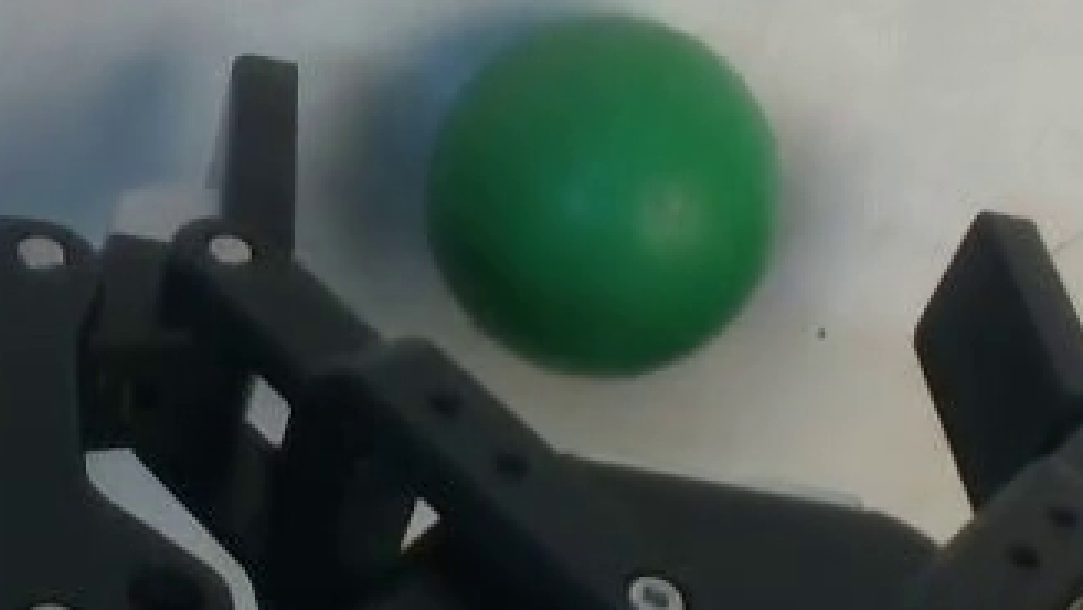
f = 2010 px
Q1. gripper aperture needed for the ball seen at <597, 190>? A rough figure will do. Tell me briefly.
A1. Just about 4 cm.

